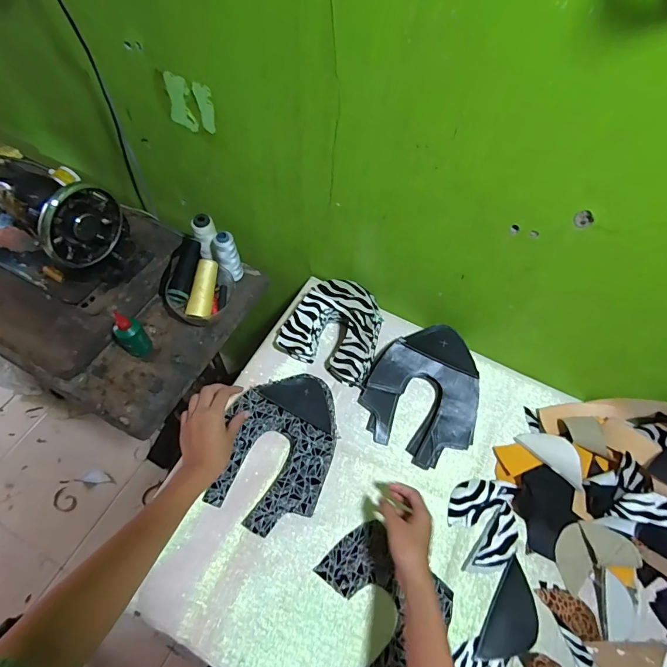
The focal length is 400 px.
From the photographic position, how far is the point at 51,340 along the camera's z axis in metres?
0.692

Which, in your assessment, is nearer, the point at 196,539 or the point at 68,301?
the point at 196,539

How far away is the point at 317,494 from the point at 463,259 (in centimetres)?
41.7

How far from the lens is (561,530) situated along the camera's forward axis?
59.2 centimetres

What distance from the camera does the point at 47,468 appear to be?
1304 mm

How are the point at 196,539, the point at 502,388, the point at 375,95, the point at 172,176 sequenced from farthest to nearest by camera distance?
the point at 172,176
the point at 502,388
the point at 196,539
the point at 375,95

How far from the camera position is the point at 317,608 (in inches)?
21.45

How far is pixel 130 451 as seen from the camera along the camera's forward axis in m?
1.338

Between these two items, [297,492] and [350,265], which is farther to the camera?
[350,265]

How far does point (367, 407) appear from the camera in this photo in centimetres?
67.7

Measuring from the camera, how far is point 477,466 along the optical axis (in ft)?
2.114

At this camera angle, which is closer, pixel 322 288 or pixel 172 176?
pixel 322 288

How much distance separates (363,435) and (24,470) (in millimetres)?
1248

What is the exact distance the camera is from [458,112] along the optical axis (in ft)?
1.437

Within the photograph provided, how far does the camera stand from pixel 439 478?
0.633 m

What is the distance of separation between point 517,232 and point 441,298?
195 millimetres

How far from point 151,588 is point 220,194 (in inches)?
25.96

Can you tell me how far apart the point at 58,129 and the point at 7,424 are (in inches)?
40.55

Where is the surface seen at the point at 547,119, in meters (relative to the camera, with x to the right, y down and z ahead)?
(0.216, -0.216, 0.401)

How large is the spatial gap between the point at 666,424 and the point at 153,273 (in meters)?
0.929

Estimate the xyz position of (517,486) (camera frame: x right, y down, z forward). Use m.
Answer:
(0.289, 0.240, 0.626)

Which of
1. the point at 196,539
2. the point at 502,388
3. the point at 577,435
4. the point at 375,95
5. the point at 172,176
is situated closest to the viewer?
the point at 375,95

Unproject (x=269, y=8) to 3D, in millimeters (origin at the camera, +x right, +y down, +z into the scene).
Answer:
(-73, -372, 456)
